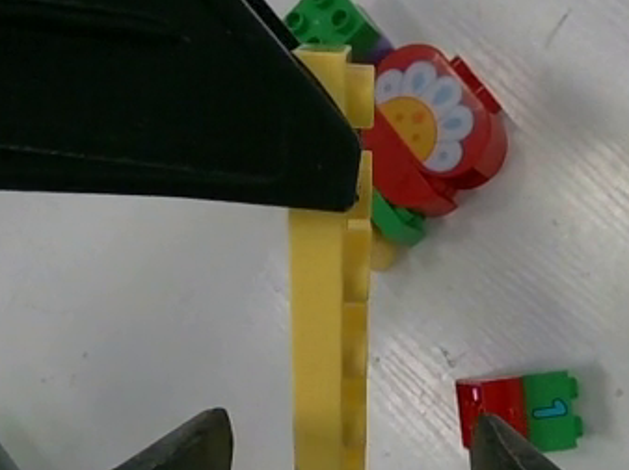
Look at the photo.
Q: If I widen the canvas only on the side where the small green brick seen at (555,426) lies relative to the gripper, do I extend the right or left edge?
A: right
Q: To keep a napkin apart from the small green brick seen at (555,426), which side of the photo, right or left, should it be placed on?
A: left
